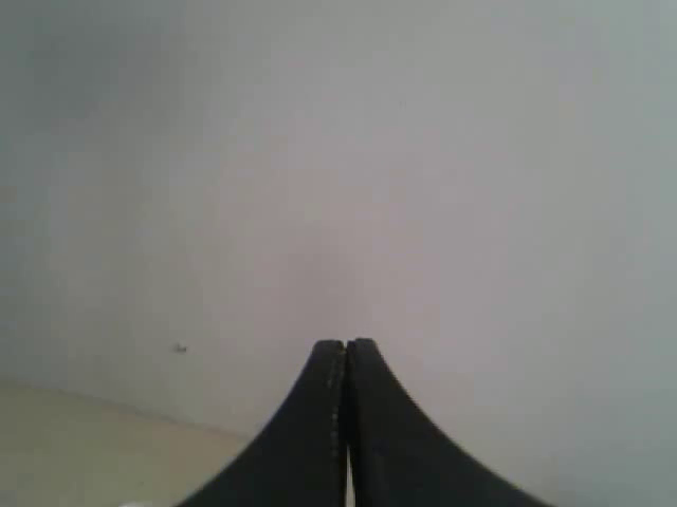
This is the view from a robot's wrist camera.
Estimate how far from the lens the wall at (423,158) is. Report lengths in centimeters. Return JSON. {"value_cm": 65.8}
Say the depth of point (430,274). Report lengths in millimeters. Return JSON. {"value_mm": 678}
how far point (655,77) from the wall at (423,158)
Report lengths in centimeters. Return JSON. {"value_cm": 26.1}
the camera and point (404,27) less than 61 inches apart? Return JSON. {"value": true}
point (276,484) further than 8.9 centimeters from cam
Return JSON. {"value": false}
